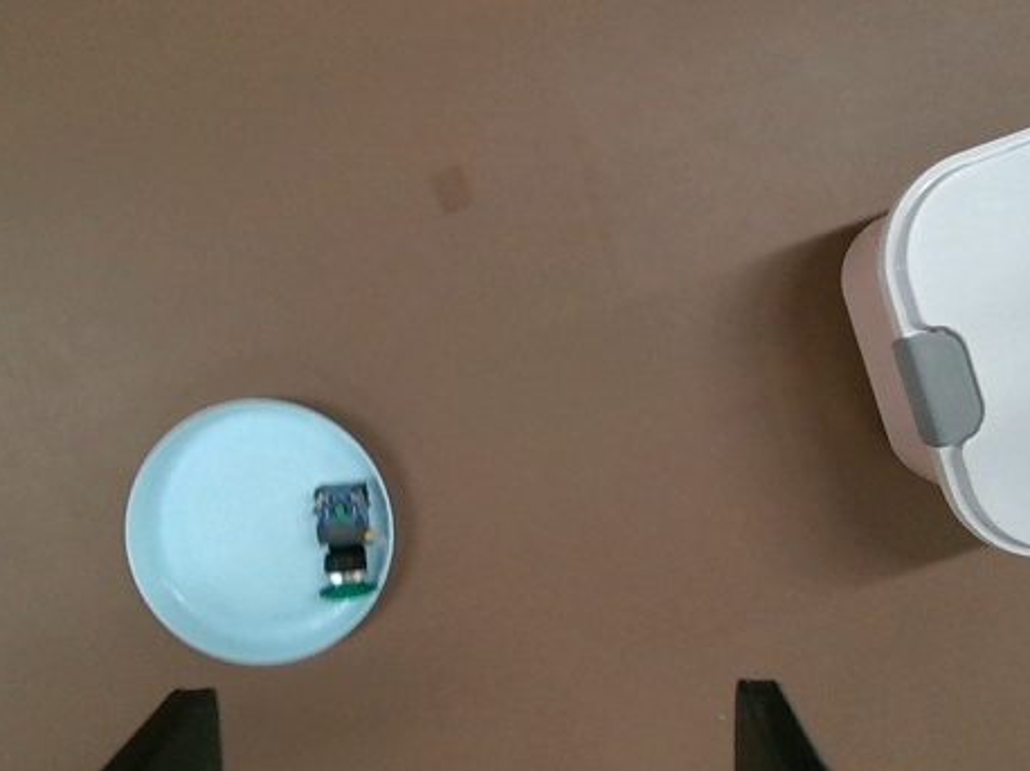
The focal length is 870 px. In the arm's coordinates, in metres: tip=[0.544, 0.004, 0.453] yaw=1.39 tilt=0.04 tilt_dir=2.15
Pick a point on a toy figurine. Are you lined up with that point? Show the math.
Toy figurine: pixel (345, 536)
Where the gripper would land: (504, 419)
Gap right in the picture: about -0.109 m
Gap up in the picture: about -0.074 m
Picture right, in the arm's axes = (cos(yaw), sin(yaw)) = (cos(1.39), sin(1.39)) = (0.180, 0.984)
Picture up, in the arm's axes = (-sin(yaw), cos(yaw)) = (-0.984, 0.180)
Move = gap right * picture right + gap up * picture up = -0.109 * (0.180, 0.984) + (-0.074) * (-0.984, 0.180) = (0.053, -0.121) m
New position = tip + move = (0.544, 0.004) + (0.053, -0.121) = (0.597, -0.117) m
Length of the move = sqrt(0.053^2 + (-0.121)^2) = 0.132 m
Lined up (within 0.02 m)? 0.132 >= 0.02, so no
